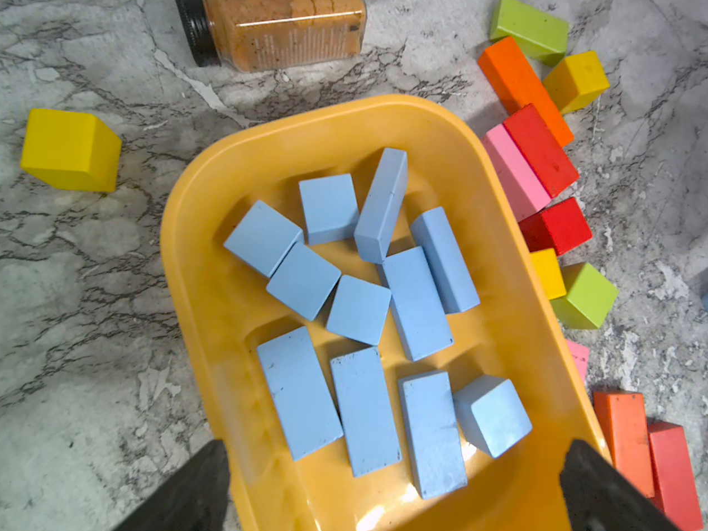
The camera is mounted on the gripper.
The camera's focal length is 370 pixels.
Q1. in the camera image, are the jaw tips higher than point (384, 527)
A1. Yes.

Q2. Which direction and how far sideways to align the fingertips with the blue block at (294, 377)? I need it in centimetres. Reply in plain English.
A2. The off-center distance of the blue block at (294, 377) from the gripper centerline is 5.1 cm left.

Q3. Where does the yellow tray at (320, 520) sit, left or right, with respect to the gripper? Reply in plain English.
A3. In this image, the yellow tray at (320, 520) sits on the gripper's left.

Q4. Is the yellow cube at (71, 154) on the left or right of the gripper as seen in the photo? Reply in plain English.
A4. The side of the gripper that the yellow cube at (71, 154) is on is the left.

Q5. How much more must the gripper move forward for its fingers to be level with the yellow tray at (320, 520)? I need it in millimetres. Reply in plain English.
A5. Along the gripper's pointing direction, the yellow tray at (320, 520) lies ahead of the fingertips by 57 mm.

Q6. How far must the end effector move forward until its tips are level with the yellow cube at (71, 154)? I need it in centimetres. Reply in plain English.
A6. The fingertips would come level with the yellow cube at (71, 154) after a forward move of 12.3 cm.

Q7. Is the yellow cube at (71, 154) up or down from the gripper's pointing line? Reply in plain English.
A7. In the gripper frame, pointing straight at the yellow cube at (71, 154) requires the gripper to move up.

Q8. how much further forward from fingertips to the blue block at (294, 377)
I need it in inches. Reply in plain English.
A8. The forward distance from the fingertips along the gripper's axis to the blue block at (294, 377) is 3.5 in.

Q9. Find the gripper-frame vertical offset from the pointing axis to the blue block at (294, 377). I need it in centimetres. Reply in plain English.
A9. For the arm to point straight at the blue block at (294, 377), its up/down shift in the gripper's own frame is 6.2 cm down.

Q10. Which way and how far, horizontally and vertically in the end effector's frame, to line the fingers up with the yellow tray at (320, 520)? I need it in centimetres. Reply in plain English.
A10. To line the gripper up with the yellow tray at (320, 520) in its own frame, it should move 3.8 cm left and 13.0 cm down.

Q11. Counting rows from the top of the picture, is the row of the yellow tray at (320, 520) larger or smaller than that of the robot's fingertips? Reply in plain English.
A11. The row number is larger for the yellow tray at (320, 520).

